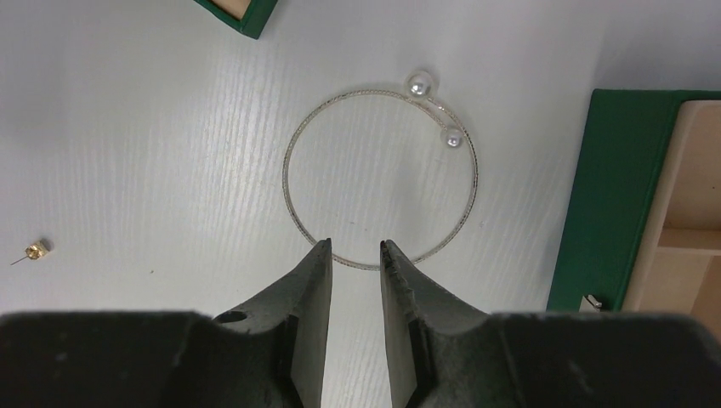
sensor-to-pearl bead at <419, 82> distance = 7 inches
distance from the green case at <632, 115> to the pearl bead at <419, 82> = 4 inches
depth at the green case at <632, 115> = 6 inches
